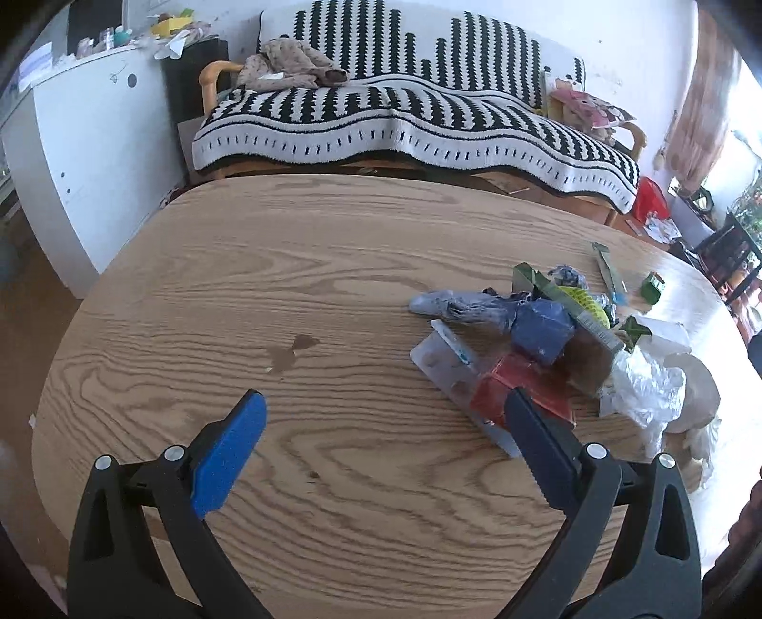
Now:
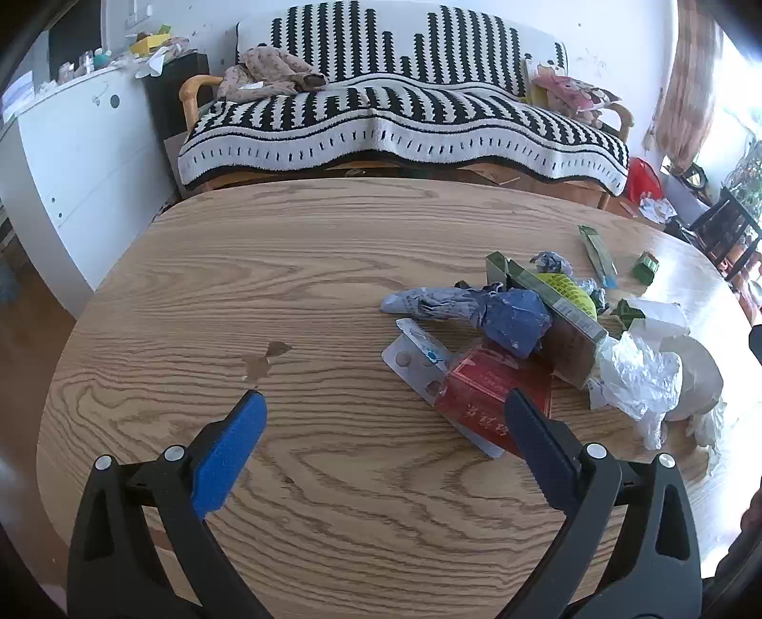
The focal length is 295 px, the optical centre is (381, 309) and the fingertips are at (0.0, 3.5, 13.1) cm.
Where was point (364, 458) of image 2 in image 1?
[389, 455]
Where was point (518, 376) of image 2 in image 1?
[542, 382]
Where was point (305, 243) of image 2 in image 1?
[329, 238]
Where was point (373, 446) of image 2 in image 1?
[398, 443]
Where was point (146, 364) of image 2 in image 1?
[159, 349]
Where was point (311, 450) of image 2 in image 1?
[337, 445]
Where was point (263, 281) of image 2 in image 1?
[285, 273]
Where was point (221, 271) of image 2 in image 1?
[241, 259]
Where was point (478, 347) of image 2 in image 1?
[508, 352]
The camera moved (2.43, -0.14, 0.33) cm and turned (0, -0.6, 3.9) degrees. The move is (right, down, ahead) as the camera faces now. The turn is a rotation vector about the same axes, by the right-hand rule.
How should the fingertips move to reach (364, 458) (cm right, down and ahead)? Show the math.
In image 1: (389, 455)
Lens distortion: too large to triangulate
Estimated depth ≈ 16.4 cm
Right of the camera ≈ -1.1 cm
Down from the camera ≈ 9.2 cm
Offset = (right, down, depth) - fingertips = (-1.1, 9.2, 16.4) - (0.0, 3.5, 13.1) = (-1.1, 5.7, 3.3) cm
Between the fingers? no
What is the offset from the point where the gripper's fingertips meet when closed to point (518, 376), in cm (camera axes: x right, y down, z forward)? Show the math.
In image 1: (542, 382)
Lens distortion: too large to triangulate
Estimated depth ≈ 14.9 cm
Right of the camera ≈ 7.7 cm
Down from the camera ≈ 3.8 cm
Offset = (right, down, depth) - fingertips = (7.7, 3.8, 14.9) - (0.0, 3.5, 13.1) = (7.7, 0.3, 1.8) cm
Between the fingers? no
